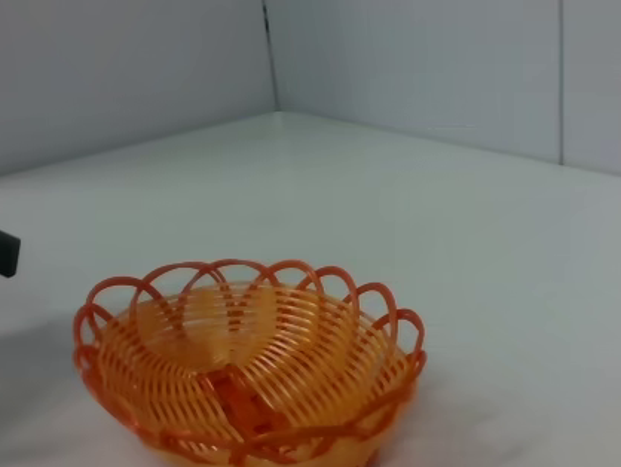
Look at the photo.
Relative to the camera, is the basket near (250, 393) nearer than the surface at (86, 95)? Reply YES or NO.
YES.
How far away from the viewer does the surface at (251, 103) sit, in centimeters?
96.8 centimeters.
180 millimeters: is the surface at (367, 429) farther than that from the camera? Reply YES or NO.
YES.
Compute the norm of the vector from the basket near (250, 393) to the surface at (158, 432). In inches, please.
3.6 inches.
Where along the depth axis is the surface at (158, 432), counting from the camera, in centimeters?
28.8 centimeters.
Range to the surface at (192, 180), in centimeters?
74.6 centimeters.
